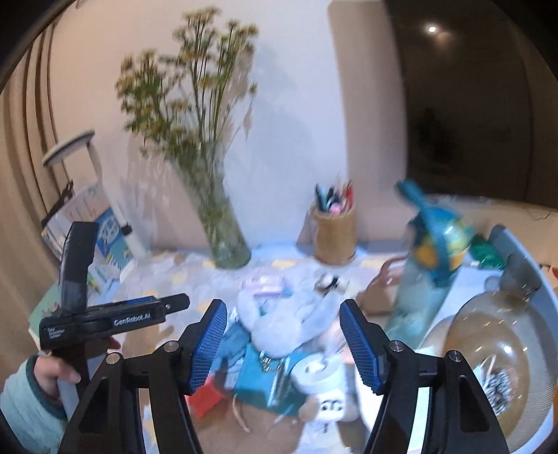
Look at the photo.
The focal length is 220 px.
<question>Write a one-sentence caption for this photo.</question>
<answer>Black gripper fingers reach toward a cluttered table with soft items, a pen holder and a tall vase of dried stems.</answer>
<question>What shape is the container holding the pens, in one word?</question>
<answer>Cylindrical</answer>
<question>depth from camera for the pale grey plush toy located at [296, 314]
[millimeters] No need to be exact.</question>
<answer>The depth at the pale grey plush toy located at [296, 314] is 292 millimetres.</answer>
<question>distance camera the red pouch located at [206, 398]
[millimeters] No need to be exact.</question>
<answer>The depth of the red pouch located at [206, 398] is 233 millimetres.</answer>
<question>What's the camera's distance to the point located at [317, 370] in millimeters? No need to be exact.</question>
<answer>The depth at the point located at [317, 370] is 233 millimetres.</answer>
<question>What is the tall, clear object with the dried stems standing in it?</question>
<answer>A glass vase</answer>
